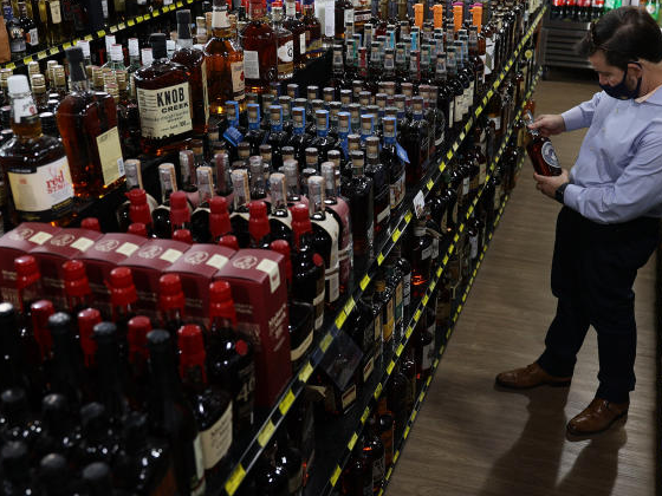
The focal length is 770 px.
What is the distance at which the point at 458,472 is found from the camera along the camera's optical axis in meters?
3.05

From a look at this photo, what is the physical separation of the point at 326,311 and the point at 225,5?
4.15 feet

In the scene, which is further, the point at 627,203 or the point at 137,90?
the point at 627,203

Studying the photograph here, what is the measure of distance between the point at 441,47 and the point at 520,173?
2.89 meters

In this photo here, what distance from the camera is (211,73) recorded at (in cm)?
261

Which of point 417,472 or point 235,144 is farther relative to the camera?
point 417,472

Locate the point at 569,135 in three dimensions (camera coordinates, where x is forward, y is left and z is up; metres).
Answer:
(6.63, -2.11, 1.00)

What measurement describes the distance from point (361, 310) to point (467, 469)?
40.4 inches

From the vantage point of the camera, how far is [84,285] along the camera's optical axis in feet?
4.55

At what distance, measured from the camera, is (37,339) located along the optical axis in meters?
1.41

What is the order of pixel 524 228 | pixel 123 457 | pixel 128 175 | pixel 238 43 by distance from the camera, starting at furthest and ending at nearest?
pixel 524 228, pixel 238 43, pixel 128 175, pixel 123 457

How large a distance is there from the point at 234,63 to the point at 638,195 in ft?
4.74

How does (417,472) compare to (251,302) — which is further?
(417,472)

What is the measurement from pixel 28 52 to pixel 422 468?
3.06 m

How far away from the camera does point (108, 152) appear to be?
1911mm

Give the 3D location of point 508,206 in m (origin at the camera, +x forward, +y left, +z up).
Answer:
(5.45, -1.29, 0.30)

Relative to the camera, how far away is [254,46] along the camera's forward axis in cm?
280

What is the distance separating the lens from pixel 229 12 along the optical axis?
292 centimetres

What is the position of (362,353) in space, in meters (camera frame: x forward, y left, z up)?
(2.43, -0.10, -0.34)

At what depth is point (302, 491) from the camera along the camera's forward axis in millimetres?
2025

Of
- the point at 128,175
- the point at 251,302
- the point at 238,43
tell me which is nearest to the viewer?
the point at 251,302

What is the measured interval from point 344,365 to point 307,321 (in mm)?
581

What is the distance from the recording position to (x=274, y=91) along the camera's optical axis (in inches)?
104
